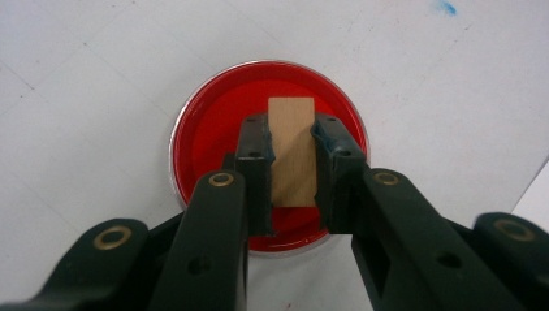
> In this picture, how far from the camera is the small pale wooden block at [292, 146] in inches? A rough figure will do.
~4 in
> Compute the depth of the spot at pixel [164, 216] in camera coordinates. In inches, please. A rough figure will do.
~5 in
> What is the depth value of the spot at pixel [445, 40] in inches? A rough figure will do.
~6 in
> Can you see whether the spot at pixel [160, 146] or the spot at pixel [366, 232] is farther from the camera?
the spot at pixel [160, 146]
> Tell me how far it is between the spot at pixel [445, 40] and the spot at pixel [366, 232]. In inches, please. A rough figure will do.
~5 in
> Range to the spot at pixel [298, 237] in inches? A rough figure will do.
~4 in
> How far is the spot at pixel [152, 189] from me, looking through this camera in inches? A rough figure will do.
~5 in
